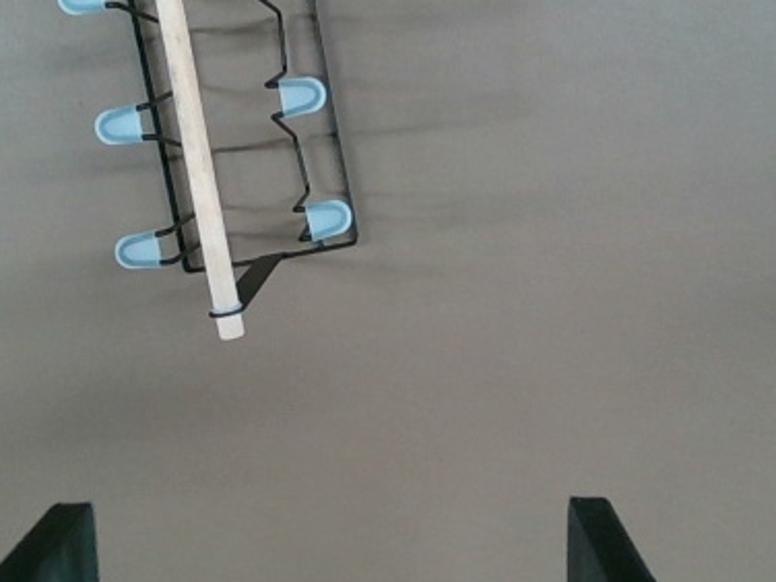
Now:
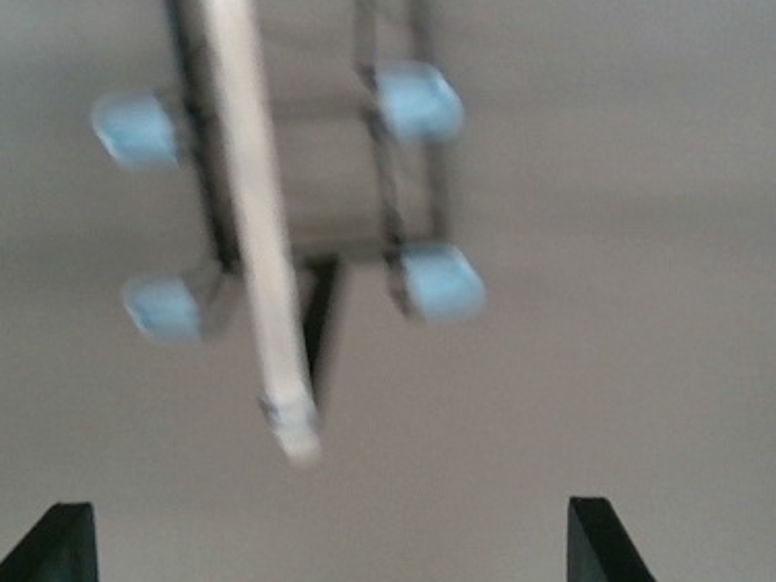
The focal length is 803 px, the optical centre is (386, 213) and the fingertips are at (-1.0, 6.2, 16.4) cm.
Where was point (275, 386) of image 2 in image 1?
[217, 300]
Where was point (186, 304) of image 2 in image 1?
[153, 252]
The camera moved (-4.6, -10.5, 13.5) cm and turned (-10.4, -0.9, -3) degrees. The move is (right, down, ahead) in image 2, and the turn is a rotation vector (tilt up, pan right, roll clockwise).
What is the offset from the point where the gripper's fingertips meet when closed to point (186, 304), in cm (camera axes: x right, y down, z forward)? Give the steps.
Same point in image 1: (153, 252)
Lens distortion: small
With the camera's turn undone = (153, 252) rotated by (10.4, 0.9, 3) degrees = (167, 94)
Disparity in y = 94 - 304 = -210 px
Pixels from centre = 94 - 213 = -119 px
Depth = (focal length × move down - pixels from centre × move ahead) / disparity = (803 × (-10.5) - (-119) × 13.5) / (-210) = (-8431.5 - (-1606.5)) / (-210) = -6825 / (-210) = 32.5 cm
Right of the camera = (x - centre x) × depth / focal length = (186 - 386) × 32.5 / 803 = -8.1 cm
Down from the camera = (y - centre y) × depth / focal length = (304 - 213) × 32.5 / 803 = 3.7 cm
Offset = (right, down, depth) - fingertips = (-8.1, 3.7, 32.5) - (-1.0, 6.2, 16.4) = (-7.1, -2.5, 16.1) cm
Between the fingers? no
